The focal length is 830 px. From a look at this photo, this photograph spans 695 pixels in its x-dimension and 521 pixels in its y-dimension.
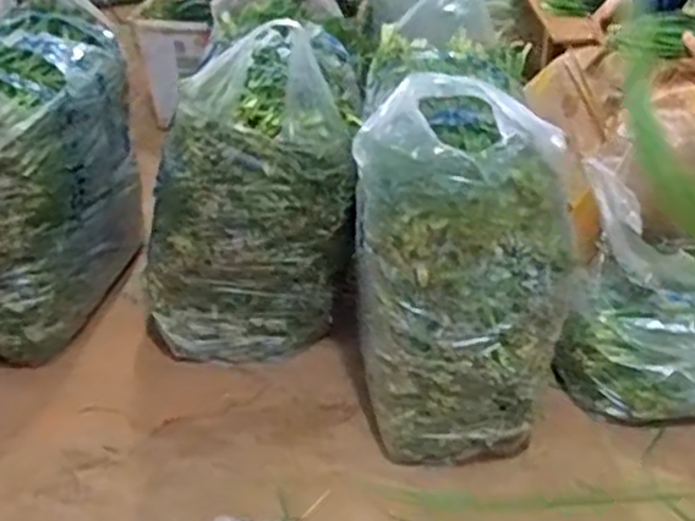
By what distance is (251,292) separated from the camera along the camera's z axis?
1.63 meters

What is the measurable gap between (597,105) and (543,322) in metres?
0.88

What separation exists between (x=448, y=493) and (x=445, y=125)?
60.1cm

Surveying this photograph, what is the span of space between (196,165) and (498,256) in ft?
1.90

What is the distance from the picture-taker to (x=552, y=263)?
1.27m

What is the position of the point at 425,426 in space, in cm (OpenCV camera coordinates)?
(12.7, 27.2, 135.1)

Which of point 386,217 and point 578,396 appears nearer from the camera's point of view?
point 386,217

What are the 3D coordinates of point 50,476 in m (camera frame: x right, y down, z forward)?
(-0.506, 0.369, 1.440)

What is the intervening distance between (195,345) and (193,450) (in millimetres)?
249

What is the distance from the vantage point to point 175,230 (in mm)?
1580

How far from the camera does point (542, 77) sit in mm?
2141

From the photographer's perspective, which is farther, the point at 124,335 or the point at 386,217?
the point at 124,335

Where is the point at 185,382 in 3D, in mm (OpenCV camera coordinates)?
(-320, 241, 1658)

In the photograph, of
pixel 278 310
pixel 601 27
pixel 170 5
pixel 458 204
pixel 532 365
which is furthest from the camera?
pixel 170 5

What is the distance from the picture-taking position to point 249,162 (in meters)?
1.46

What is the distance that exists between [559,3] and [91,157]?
144.6 cm

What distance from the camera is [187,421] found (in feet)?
5.18

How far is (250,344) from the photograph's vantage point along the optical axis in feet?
5.54

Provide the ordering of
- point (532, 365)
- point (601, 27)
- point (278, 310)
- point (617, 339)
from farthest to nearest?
1. point (601, 27)
2. point (278, 310)
3. point (617, 339)
4. point (532, 365)

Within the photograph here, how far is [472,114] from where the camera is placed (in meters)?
1.27

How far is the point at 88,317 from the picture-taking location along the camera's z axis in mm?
1857

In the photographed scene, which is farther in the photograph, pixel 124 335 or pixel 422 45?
pixel 124 335

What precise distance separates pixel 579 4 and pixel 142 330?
148.7cm
